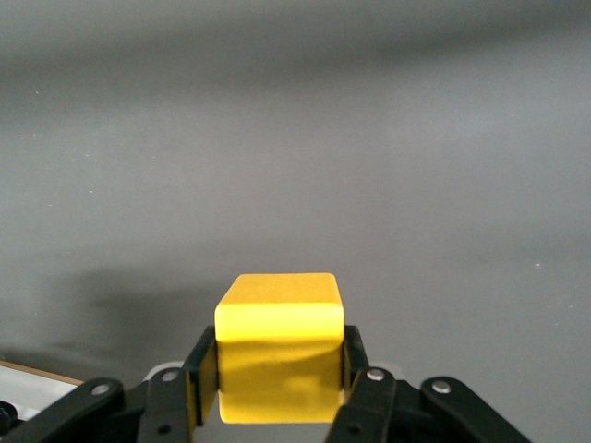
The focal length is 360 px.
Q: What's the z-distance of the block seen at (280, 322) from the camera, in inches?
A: 5.4 inches.
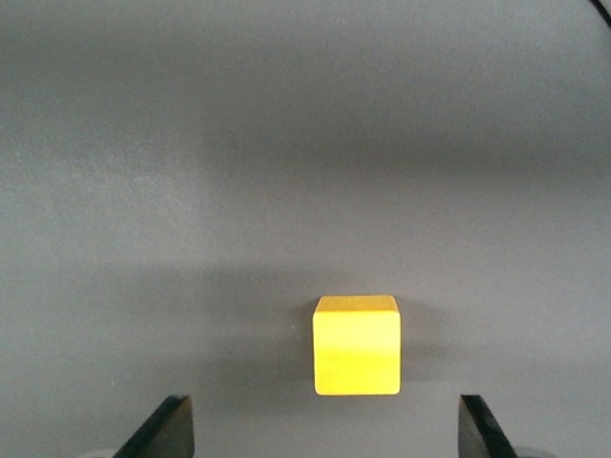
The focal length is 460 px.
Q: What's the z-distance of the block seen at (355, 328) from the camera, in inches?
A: 10.1 inches.
